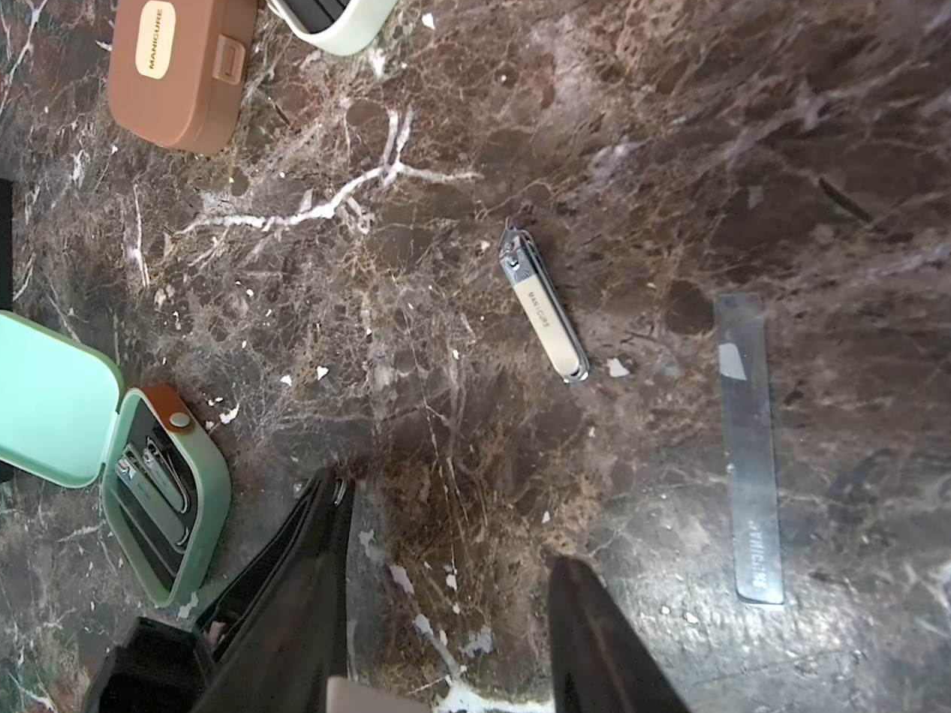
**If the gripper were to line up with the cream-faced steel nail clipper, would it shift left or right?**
right

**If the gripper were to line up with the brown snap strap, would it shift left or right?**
left

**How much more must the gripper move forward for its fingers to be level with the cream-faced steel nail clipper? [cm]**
10.2

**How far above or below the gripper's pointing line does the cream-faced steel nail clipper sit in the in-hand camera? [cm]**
up: 0.2

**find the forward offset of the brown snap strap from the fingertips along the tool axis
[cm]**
18.8

